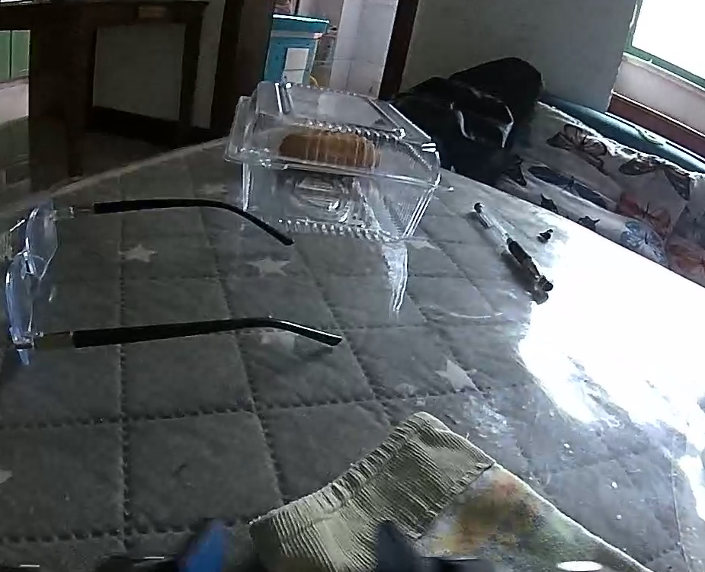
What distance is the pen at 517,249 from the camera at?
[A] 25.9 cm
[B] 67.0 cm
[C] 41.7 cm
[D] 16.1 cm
C
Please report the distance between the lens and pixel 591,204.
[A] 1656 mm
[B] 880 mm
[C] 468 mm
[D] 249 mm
A
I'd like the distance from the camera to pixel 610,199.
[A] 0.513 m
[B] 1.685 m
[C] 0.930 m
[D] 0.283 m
B
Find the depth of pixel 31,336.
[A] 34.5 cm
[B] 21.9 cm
B
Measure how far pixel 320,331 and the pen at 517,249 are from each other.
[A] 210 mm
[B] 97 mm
A
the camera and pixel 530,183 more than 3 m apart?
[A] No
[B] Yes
A
